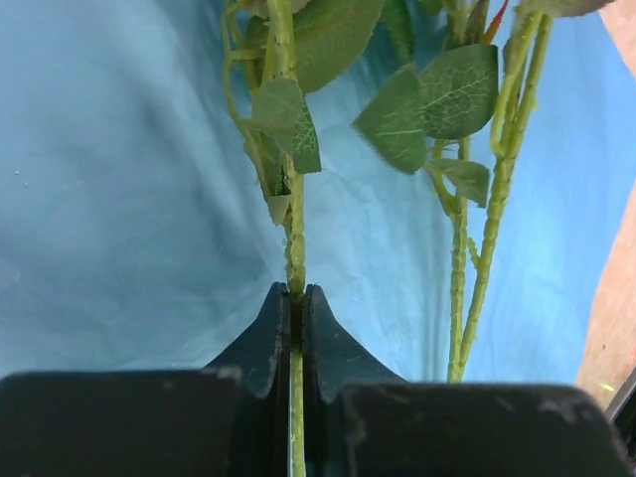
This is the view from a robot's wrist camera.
> closer one? point (432,28) / point (241,108)
Closer: point (241,108)
> which one closer to camera, point (139,297) or point (373,346)?
It's point (139,297).
> In this photo, does point (341,231) lie less than 9 in from the point the shot was taken from?
Yes.
> what is distance of point (576,77) to the camera
9.5 in or so.
> How far is point (447,59) from me, looking through this camera?
The depth is 4.8 in.
